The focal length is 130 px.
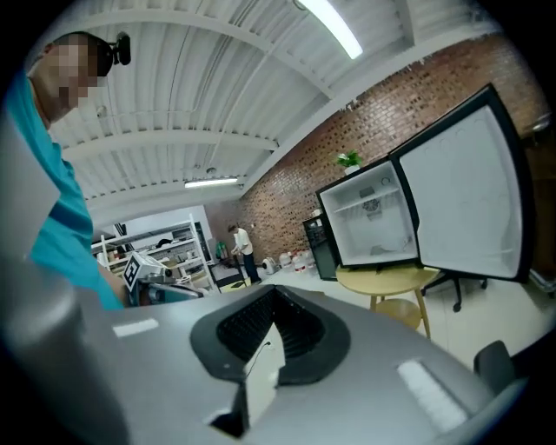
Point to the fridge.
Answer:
(373, 227)

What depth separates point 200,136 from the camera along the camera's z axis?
1.803 metres

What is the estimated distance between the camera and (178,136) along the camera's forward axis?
1.589 metres

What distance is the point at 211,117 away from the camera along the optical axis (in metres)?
1.654
